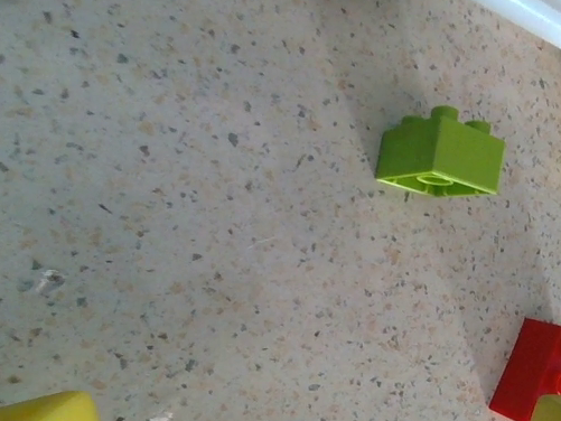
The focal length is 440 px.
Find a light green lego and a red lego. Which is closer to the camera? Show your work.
Light green lego: pixel (439, 156), depth ≈ 14.0 cm
Red lego: pixel (551, 362), depth ≈ 19.6 cm
Compare the depths: 14.0 < 19.6
Closer: light green lego
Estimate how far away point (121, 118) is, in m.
0.13
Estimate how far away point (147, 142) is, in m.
0.13
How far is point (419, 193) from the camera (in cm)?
17.7
